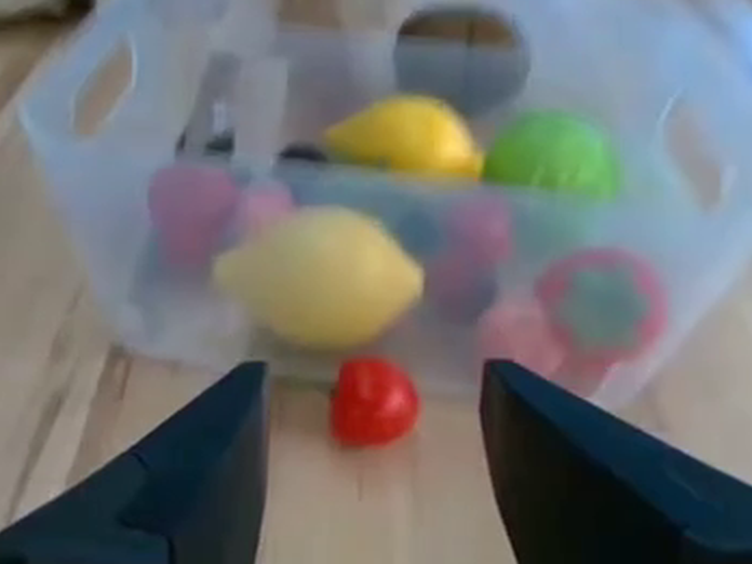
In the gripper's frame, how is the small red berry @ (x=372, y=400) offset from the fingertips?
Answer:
0.2 in right, then 1.8 in down, then 3.0 in forward
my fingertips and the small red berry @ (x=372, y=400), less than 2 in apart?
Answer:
no
